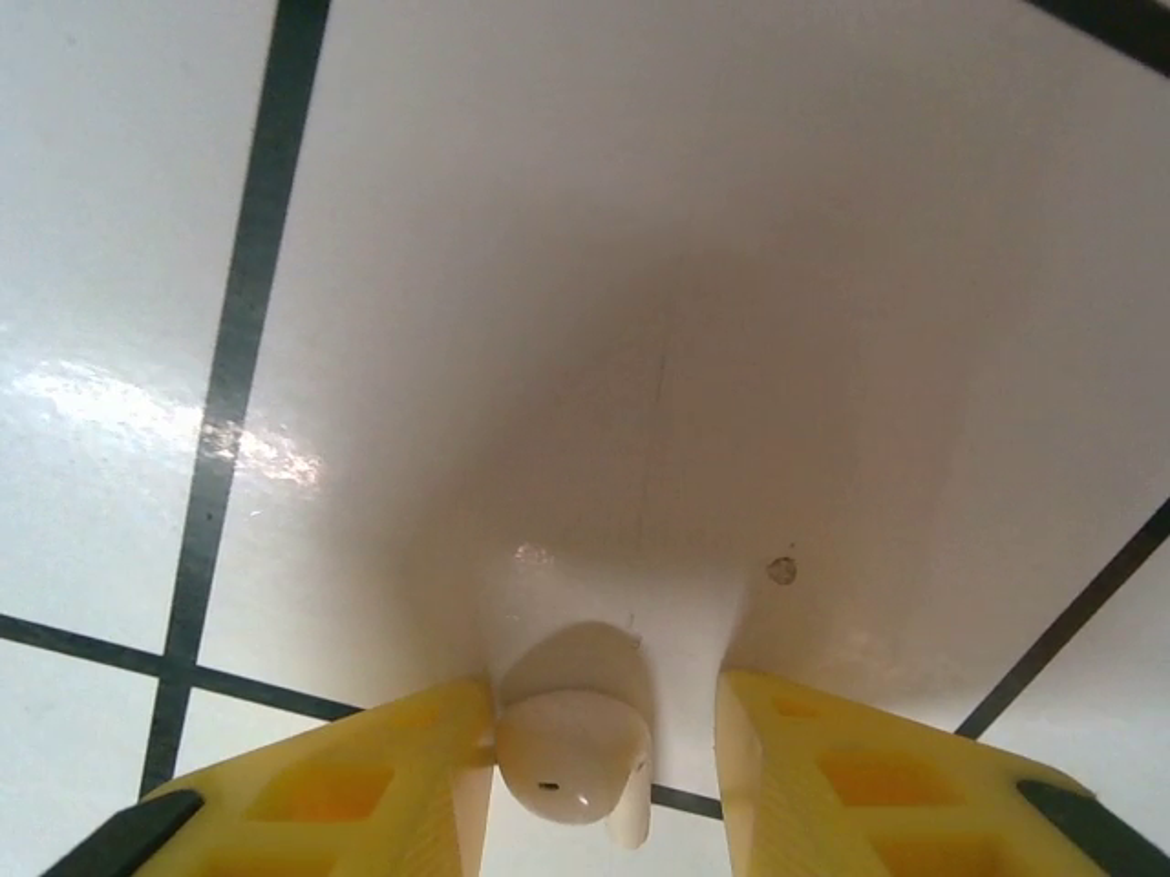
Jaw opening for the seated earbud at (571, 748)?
15 mm
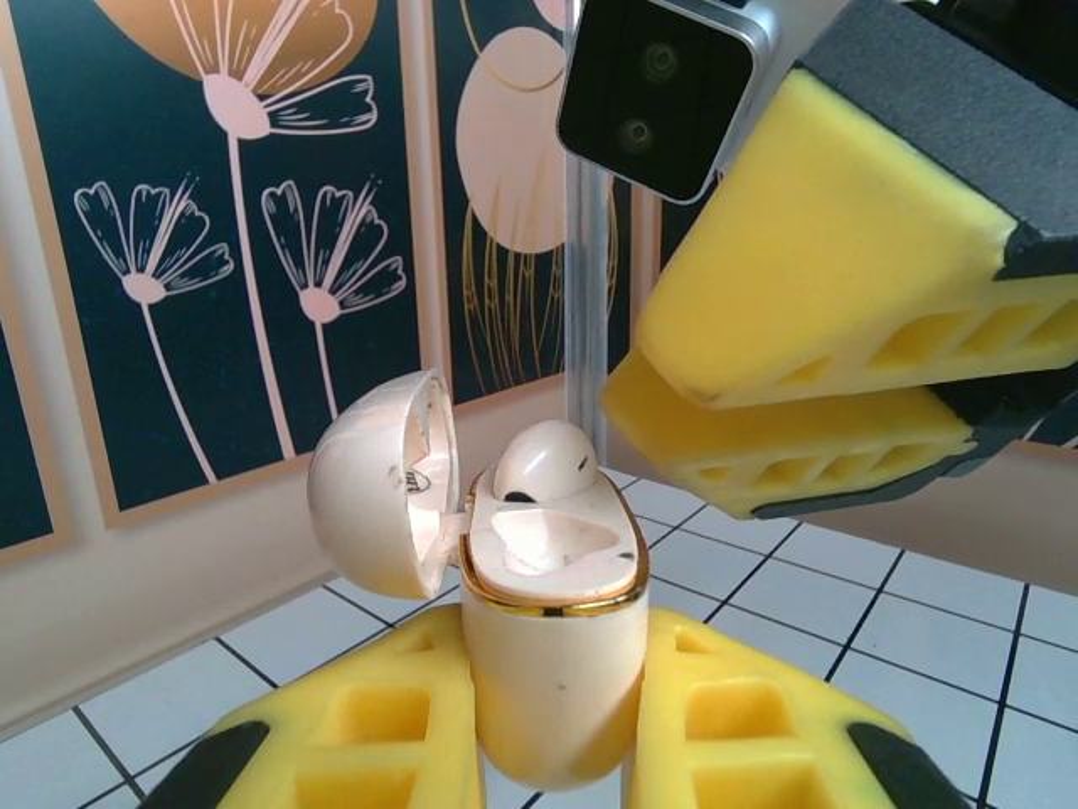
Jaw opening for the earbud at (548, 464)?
14 mm
